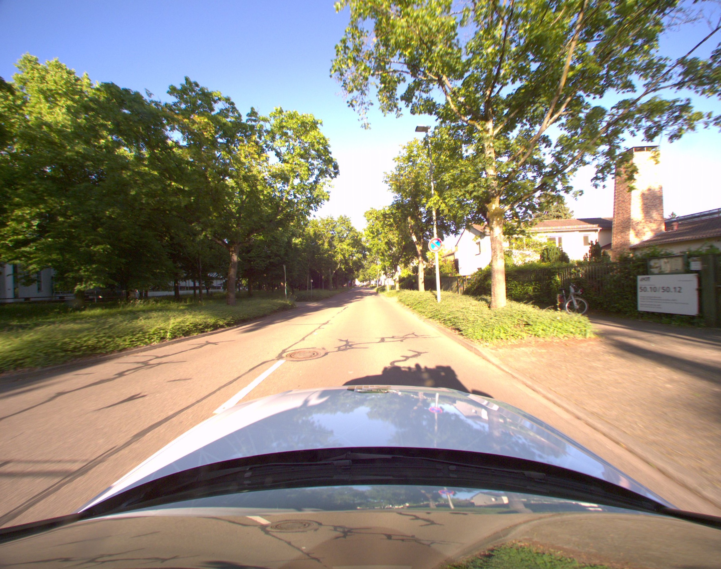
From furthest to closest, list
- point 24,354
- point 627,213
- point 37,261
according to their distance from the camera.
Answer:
point 627,213, point 37,261, point 24,354

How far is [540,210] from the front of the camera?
347 inches

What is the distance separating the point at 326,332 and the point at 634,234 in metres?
31.7

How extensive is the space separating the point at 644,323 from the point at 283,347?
9.43m

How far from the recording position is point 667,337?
5566mm

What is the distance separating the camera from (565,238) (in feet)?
95.8

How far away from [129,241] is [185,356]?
14.2 meters

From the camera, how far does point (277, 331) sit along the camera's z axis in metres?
9.61

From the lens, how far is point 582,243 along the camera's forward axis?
1150 inches

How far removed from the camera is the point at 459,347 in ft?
20.7

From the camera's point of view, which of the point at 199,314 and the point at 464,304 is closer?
the point at 464,304

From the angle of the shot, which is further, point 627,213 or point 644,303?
point 627,213

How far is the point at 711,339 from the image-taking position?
5289mm

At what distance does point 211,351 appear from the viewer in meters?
6.99

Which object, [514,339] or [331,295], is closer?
[514,339]

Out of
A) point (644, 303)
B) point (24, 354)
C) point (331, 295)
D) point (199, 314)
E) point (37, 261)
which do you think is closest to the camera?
point (24, 354)

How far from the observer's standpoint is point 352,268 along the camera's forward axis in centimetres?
7908

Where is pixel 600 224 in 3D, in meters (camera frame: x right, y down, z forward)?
(25.53, -6.22, 29.25)

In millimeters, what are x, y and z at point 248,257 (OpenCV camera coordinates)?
(-12704, -2670, 29350)

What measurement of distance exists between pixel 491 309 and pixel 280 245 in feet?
89.2

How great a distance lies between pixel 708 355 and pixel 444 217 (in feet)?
23.9

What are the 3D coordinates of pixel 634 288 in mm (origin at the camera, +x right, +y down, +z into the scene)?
(7954, 162, 7969)

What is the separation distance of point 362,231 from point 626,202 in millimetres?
45033
